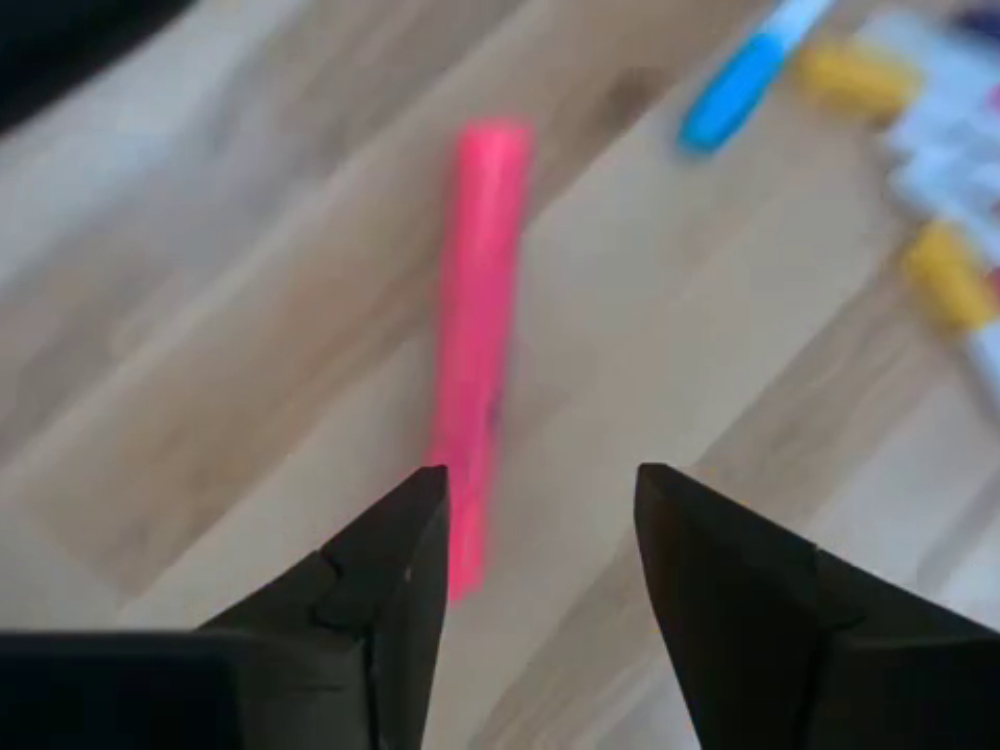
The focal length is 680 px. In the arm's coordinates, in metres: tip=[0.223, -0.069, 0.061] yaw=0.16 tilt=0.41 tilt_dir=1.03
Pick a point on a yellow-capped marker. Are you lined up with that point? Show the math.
Yellow-capped marker: pixel (944, 273)
Going straight down, the gripper lands at: (463, 449)
Gap right in the picture: about 0.159 m
Gap up in the picture: about 0.047 m
Picture right, in the arm's axes = (cos(yaw), sin(yaw)) = (cos(0.16), sin(0.16)) = (0.987, 0.159)
Picture up, in the arm's axes = (-sin(yaw), cos(yaw)) = (-0.159, 0.987)
Move = gap right * picture right + gap up * picture up = 0.159 * (0.987, 0.159) + 0.047 * (-0.159, 0.987) = (0.149, 0.072) m
New position = tip + move = (0.223, -0.069) + (0.149, 0.072) = (0.372, 0.003) m
Distance to move = sqrt(0.149^2 + 0.072^2) = 0.165 m
Lined up (within 0.02 m)? 0.165 >= 0.02, so no
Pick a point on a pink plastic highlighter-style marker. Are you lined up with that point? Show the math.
Pink plastic highlighter-style marker: pixel (480, 261)
Going straight down, the gripper lands at: (463, 449)
Gap right in the picture: about 0.004 m
Gap up in the picture: about 0.046 m
Picture right, in the arm's axes = (cos(yaw), sin(yaw)) = (cos(0.16), sin(0.16)) = (0.987, 0.159)
Picture up, in the arm's axes = (-sin(yaw), cos(yaw)) = (-0.159, 0.987)
Move = gap right * picture right + gap up * picture up = 0.004 * (0.987, 0.159) + 0.046 * (-0.159, 0.987) = (-0.003, 0.046) m
New position = tip + move = (0.223, -0.069) + (-0.003, 0.046) = (0.220, -0.023) m
Distance to move = sqrt((-0.003)^2 + 0.046^2) = 0.046 m
Lined up (within 0.02 m)? 0.046 >= 0.02, so no
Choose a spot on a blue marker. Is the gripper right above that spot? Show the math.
Blue marker: pixel (726, 103)
Going straight down, the gripper lands at: (463, 449)
Gap right in the picture: about 0.074 m
Gap up in the picture: about 0.091 m
Picture right, in the arm's axes = (cos(yaw), sin(yaw)) = (cos(0.16), sin(0.16)) = (0.987, 0.159)
Picture up, in the arm's axes = (-sin(yaw), cos(yaw)) = (-0.159, 0.987)
Move = gap right * picture right + gap up * picture up = 0.074 * (0.987, 0.159) + 0.091 * (-0.159, 0.987) = (0.059, 0.102) m
New position = tip + move = (0.223, -0.069) + (0.059, 0.102) = (0.282, 0.033) m
Distance to move = sqrt(0.059^2 + 0.102^2) = 0.118 m
Lined up (within 0.02 m)? 0.118 >= 0.02, so no
